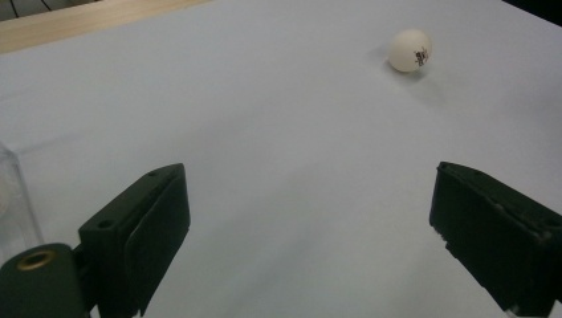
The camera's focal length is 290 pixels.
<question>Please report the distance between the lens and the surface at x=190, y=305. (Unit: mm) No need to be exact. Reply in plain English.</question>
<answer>Relative to the camera, the surface at x=190, y=305 sits at a depth of 156 millimetres.</answer>
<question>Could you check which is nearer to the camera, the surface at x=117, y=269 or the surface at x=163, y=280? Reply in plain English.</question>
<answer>Of the surface at x=163, y=280 and the surface at x=117, y=269, the one nearer the lens is the surface at x=117, y=269.</answer>
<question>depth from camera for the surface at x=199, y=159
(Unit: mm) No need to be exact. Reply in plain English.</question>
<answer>From the viewpoint of this photo, the surface at x=199, y=159 is 211 millimetres away.</answer>
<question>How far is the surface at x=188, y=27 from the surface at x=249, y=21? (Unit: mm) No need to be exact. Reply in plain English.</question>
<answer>The Euclidean distance from the surface at x=188, y=27 to the surface at x=249, y=21 measures 66 millimetres.</answer>
